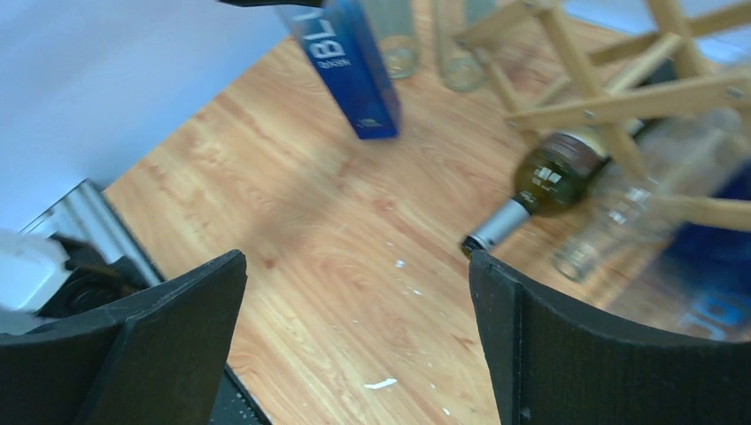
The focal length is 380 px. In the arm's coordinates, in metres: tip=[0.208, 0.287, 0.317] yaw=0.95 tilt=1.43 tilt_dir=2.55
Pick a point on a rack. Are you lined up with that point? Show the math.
Rack: pixel (705, 90)
Where the gripper would land, going straight down: (425, 377)
Gap right in the image ≈ 0.205 m
Gap up in the image ≈ 0.127 m
Image right, in the arm's axes = (cos(yaw), sin(yaw)) = (cos(0.95), sin(0.95)) = (0.582, 0.813)
Image up, in the arm's axes = (-sin(yaw), cos(yaw)) = (-0.813, 0.582)
Move = gap right · image right + gap up · image up = 0.205 · (0.582, 0.813) + 0.127 · (-0.813, 0.582) = (0.016, 0.241) m
Goal = tip + move = (0.208, 0.287) + (0.016, 0.241) = (0.224, 0.528) m
Length of the move = √(0.016² + 0.241²) = 0.242 m
Lined up (within 0.02 m)? 0.242 ≥ 0.02, so no
